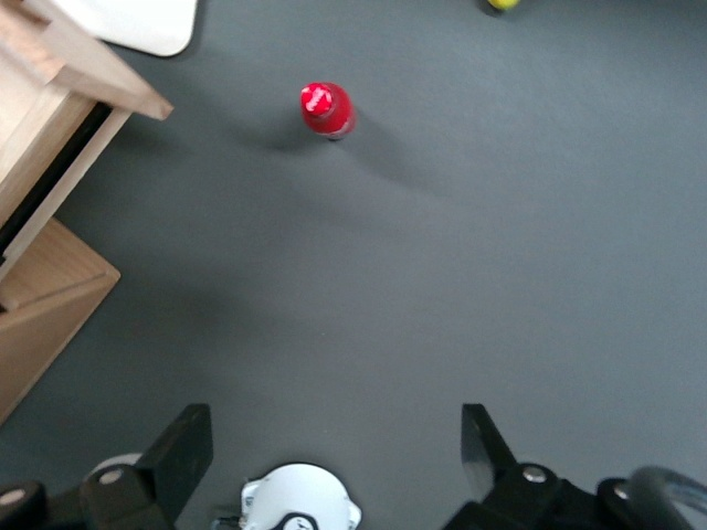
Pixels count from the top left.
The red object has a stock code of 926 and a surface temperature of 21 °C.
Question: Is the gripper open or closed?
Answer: The gripper is open.

Question: I'm wondering how far the red bottle seen at [326, 108] is from point [281, 345].
Answer: ~364 mm

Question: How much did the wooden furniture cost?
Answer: I can't tell the wooden furniture's price from the photo.

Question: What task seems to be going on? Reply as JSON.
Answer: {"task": "possibly tabletop manipulation near a red object and wooden furniture", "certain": false}

Question: What's the camera's distance to the red bottle seen at [326, 108]?
Answer: Around 373 mm.

Question: Estimate the camera's range to point [390, 184].
Answer: Roughly 564 mm.

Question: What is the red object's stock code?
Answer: The red object's stock code is 926.

